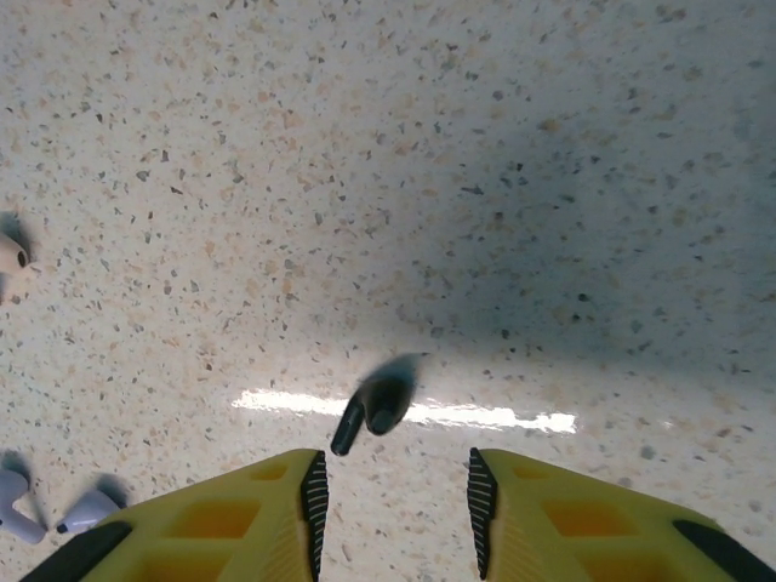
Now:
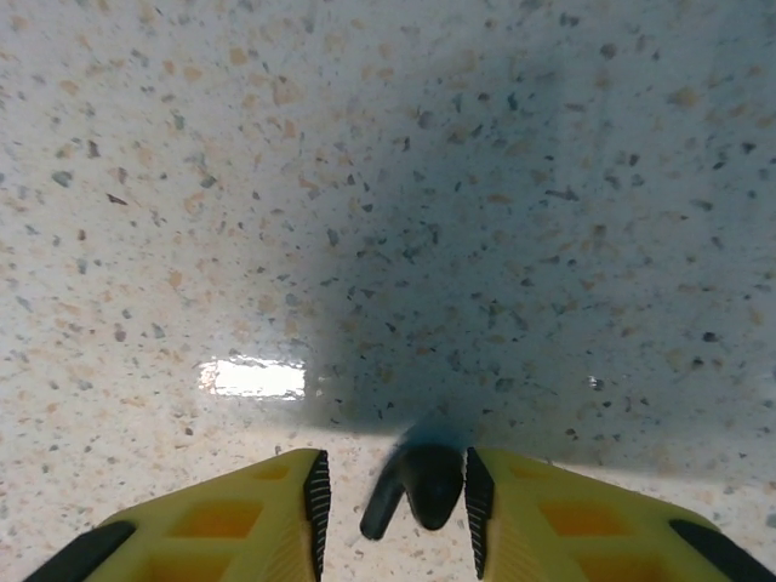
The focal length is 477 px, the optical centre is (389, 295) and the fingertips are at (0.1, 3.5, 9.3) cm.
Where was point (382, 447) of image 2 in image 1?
[349, 382]
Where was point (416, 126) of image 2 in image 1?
[375, 143]
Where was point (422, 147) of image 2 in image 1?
[379, 157]
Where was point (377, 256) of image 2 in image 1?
[348, 232]
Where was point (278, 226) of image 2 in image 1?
[282, 210]
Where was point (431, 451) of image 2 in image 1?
[384, 383]
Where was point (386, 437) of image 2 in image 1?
[351, 373]
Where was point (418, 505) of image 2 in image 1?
[368, 419]
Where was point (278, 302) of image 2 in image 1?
[279, 265]
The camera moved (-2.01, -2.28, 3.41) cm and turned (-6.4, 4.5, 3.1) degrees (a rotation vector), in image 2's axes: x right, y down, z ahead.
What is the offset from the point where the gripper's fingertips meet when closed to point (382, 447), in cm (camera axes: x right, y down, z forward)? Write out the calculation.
Match in image 1: (349, 382)
Lens distortion: small
With the camera's turn undone = (349, 382) rotated by (6.4, -4.5, -3.1) degrees = (315, 331)
Disparity in y = 331 - 447 = -116 px
Pixels from centre = 331 - 295 = 36 px
Depth = (focal length * move down - pixels from centre * move ahead) / disparity = (477 * (-2.28) - 36 * 3.41) / (-116) = (-1087.56 - 122.76) / (-116) = -1210.32 / (-116) = 10.4 cm
Right of the camera = (x - centre x) * depth / focal length = (382 - 389) * 10.4 / 477 = -0.2 cm
Down from the camera = (y - centre y) * depth / focal length = (447 - 295) * 10.4 / 477 = 3.3 cm
From the fingertips = (right, down, depth) - fingertips = (-0.2, 3.3, 10.4) - (0.1, 3.5, 9.3) = (-0.3, -0.2, 1.1) cm
Would the fingertips close on that exact spot? maybe
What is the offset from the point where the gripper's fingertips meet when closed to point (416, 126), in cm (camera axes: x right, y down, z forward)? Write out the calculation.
Match in image 1: (375, 143)
Lens distortion: small
With the camera's turn undone = (375, 143) rotated by (6.4, -4.5, -3.1) degrees = (326, 83)
Disparity in x = 326 - 416 = -90 px
Pixels from centre = 326 - 389 = -63 px
Depth = (focal length * move right - pixels from centre * move ahead) / disparity = (477 * (-2.01) - (-63) * 3.41) / (-90) = (-958.77 - (-214.83)) / (-90) = -743.94 / (-90) = 8.3 cm
Right of the camera = (x - centre x) * depth / focal length = (416 - 389) * 8.3 / 477 = 0.5 cm
Down from the camera = (y - centre y) * depth / focal length = (126 - 295) * 8.3 / 477 = -2.9 cm
From the fingertips = (right, down, depth) - fingertips = (0.5, -2.9, 8.3) - (0.1, 3.5, 9.3) = (0.4, -6.4, -1.0) cm
Would the fingertips close on that exact spot? no
